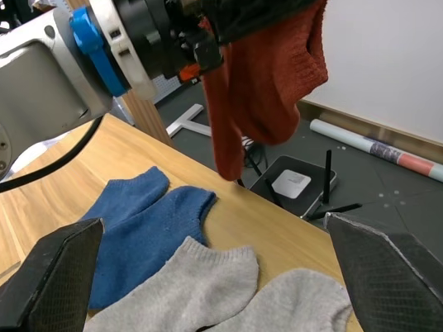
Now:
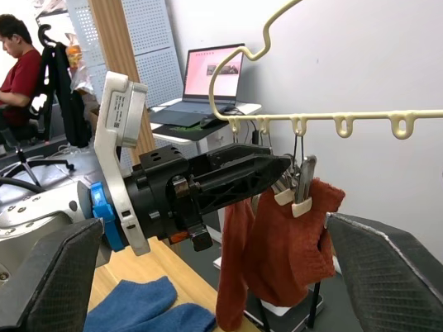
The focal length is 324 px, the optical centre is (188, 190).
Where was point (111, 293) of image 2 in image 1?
[101, 195]
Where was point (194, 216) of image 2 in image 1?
moved
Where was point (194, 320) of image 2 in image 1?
[190, 201]
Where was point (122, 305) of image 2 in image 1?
[114, 204]
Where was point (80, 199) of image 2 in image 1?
moved
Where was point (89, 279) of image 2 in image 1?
on the gripper
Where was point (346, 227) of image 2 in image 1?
on the gripper
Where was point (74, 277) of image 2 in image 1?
on the gripper
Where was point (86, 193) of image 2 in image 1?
moved
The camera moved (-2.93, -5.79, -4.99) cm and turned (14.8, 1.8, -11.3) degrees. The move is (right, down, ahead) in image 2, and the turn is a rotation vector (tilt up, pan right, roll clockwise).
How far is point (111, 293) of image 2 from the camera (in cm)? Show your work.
In image 1: (101, 195)
Lens distortion: small
With the camera's turn undone = (101, 195) rotated by (-14.8, -1.8, 11.3) degrees = (79, 262)
Disparity in x = 79 - 111 = -32 px
Pixels from centre = 79 - 188 = -109 px
Depth = (focal length * move right - pixels from centre * move ahead) / disparity = (324 * (-2.93) - (-109) * (-4.99)) / (-32) = (-949.32 - 543.91) / (-32) = -1493.23 / (-32) = 46.7 cm
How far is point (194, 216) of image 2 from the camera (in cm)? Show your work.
In image 1: it moved, so can't triangulate
Estimated depth ~ 21.9 cm
